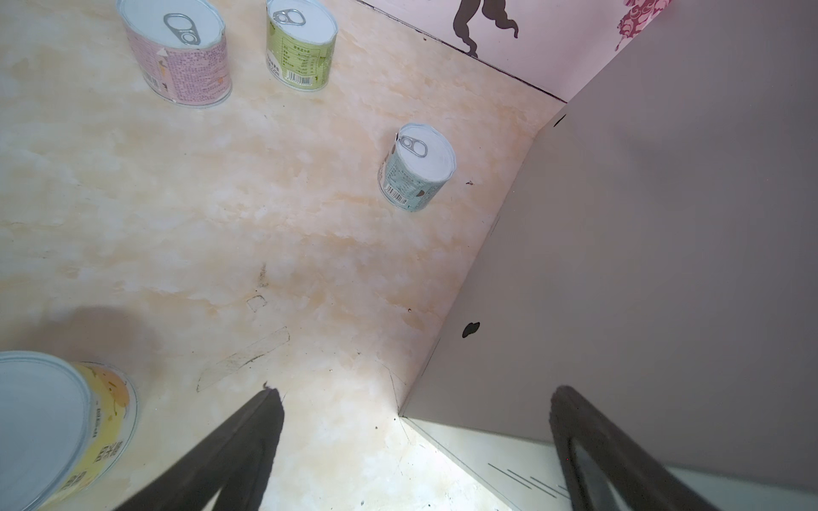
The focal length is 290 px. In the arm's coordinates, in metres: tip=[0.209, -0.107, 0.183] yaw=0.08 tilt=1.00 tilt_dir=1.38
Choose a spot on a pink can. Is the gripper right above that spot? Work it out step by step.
Pink can: at (177, 39)
Spot straight below the gripper: (329, 405)
Gap right in the image ~ -0.170 m
Gap up in the image ~ 0.258 m
Image right, in the arm's axes = (cos(yaw), sin(yaw)) = (cos(0.08), sin(0.08)) = (0.997, 0.080)
Image up, in the arm's axes = (-sin(yaw), cos(yaw)) = (-0.080, 0.997)
Move = gap right * image right + gap up * image up = -0.170 * (0.997, 0.080) + 0.258 * (-0.080, 0.997) = (-0.190, 0.244) m
New position = tip + move = (0.209, -0.107) + (-0.190, 0.244) = (0.019, 0.137) m
Length of the move = sqrt((-0.190)**2 + 0.244**2) = 0.309 m
Lined up (within 0.02 m)? 0.309 >= 0.02, so no
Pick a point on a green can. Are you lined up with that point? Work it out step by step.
Green can: at (302, 27)
Spot straight below the gripper: (329, 405)
Gap right in the image ~ -0.082 m
Gap up in the image ~ 0.341 m
Image right, in the arm's axes = (cos(yaw), sin(yaw)) = (cos(0.08), sin(0.08)) = (0.997, 0.080)
Image up, in the arm's axes = (-sin(yaw), cos(yaw)) = (-0.080, 0.997)
Move = gap right * image right + gap up * image up = -0.082 * (0.997, 0.080) + 0.341 * (-0.080, 0.997) = (-0.109, 0.333) m
New position = tip + move = (0.209, -0.107) + (-0.109, 0.333) = (0.100, 0.226) m
Length of the move = sqrt((-0.109)**2 + 0.333**2) = 0.350 m
Lined up (within 0.02 m)? 0.350 >= 0.02, so no
